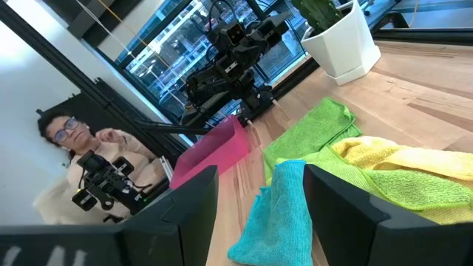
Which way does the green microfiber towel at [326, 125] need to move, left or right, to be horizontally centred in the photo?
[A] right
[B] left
[B] left

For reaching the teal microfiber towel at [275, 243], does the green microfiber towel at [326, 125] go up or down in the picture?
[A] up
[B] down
[B] down

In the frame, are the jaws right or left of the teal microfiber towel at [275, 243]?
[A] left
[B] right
[A] left

